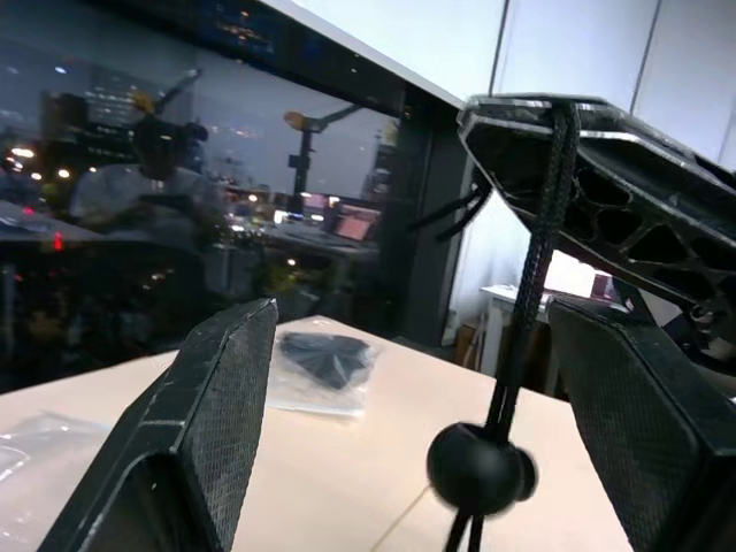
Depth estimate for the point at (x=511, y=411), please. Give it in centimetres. 9.9 cm
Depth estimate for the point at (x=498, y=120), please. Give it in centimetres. 8.6 cm
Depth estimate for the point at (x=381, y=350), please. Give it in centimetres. 75.1 cm
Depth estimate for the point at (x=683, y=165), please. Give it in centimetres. 8.3 cm
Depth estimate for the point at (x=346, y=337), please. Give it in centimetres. 71.6 cm
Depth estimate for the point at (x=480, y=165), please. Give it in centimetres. 9.4 cm
